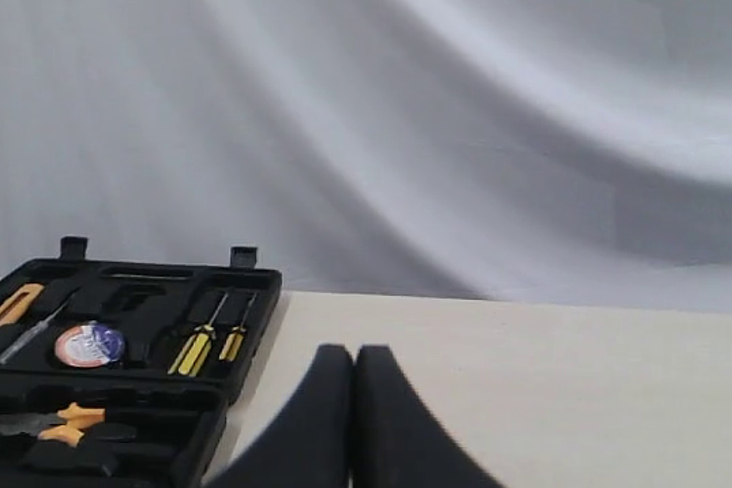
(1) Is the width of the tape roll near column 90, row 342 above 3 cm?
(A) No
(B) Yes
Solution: (B) Yes
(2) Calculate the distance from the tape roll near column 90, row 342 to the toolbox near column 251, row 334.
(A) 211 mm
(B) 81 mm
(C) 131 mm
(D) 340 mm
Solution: (C) 131 mm
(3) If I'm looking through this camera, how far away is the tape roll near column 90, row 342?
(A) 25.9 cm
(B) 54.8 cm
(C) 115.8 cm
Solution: (B) 54.8 cm
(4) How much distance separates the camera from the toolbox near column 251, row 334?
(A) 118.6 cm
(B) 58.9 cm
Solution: (B) 58.9 cm
